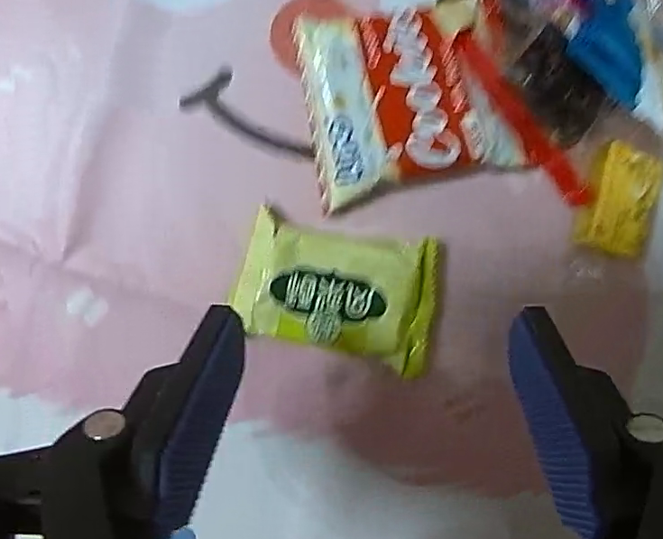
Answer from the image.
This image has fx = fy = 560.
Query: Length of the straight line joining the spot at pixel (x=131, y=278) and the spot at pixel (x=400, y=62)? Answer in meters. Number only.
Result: 0.122
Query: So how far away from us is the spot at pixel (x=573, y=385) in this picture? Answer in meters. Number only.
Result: 0.087
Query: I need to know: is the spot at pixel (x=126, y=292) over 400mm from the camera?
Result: No.
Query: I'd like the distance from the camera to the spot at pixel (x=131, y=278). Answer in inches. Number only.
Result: 7.5
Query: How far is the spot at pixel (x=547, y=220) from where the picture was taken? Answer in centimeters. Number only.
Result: 20.4
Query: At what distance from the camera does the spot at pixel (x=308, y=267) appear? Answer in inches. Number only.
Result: 7.2
